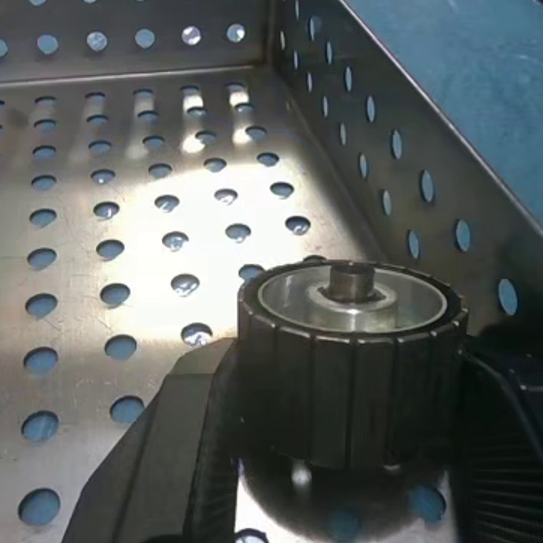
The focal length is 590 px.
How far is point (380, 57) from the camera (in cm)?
14.3
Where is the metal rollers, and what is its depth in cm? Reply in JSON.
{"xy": [350, 359], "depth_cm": 9.0}
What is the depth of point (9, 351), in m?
0.13
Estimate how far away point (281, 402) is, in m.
0.10
